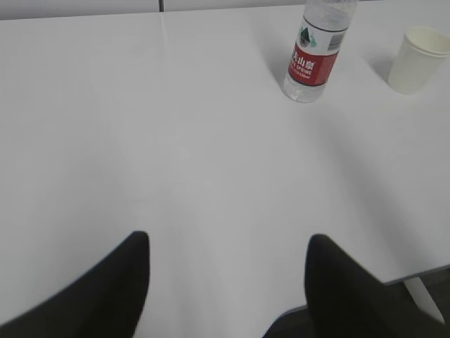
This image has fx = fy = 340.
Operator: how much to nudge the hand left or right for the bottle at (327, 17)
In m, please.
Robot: Right by 0.122m
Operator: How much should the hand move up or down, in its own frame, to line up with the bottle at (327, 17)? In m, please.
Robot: Up by 0.079m
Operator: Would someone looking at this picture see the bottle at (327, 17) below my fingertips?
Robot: No
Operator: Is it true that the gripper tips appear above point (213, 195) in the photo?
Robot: No
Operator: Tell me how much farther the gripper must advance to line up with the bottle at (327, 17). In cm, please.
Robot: 36.4cm
